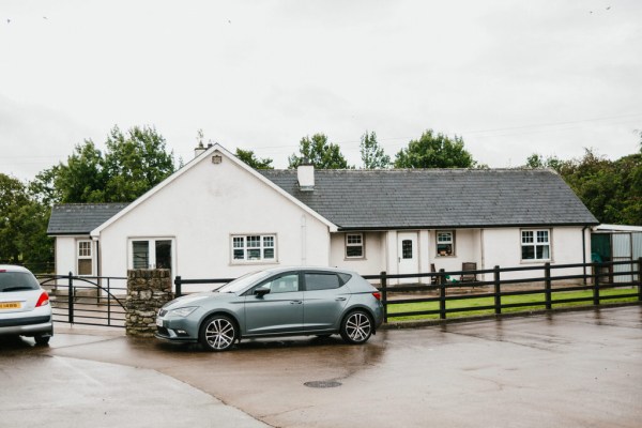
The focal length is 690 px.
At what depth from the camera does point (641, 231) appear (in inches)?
1172

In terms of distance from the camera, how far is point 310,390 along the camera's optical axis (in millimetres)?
9297

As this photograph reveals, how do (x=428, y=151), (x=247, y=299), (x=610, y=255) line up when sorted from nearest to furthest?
(x=247, y=299) < (x=610, y=255) < (x=428, y=151)

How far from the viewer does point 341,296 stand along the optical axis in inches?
541

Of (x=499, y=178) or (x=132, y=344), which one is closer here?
(x=132, y=344)

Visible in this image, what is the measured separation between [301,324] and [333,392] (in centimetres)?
425

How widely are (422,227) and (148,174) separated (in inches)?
1486

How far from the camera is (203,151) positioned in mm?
29031

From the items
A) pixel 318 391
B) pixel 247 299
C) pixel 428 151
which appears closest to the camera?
pixel 318 391

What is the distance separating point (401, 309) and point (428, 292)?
7076 mm

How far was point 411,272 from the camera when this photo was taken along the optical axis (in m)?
31.4

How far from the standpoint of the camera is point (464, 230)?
32.7 meters

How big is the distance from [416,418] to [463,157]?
5642cm

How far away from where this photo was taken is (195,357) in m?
12.1

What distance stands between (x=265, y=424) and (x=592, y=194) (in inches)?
1878

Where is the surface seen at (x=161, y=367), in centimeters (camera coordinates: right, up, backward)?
(-262, -251, -1121)

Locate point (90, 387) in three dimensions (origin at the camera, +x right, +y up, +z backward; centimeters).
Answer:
(-321, -242, -954)

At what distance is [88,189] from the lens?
54.4 m

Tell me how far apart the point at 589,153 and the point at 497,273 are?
1987 inches

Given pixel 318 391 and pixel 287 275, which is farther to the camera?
pixel 287 275

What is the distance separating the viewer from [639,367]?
10625mm

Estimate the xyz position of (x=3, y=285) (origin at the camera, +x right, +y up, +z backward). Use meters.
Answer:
(-6.15, -1.38, -13.29)
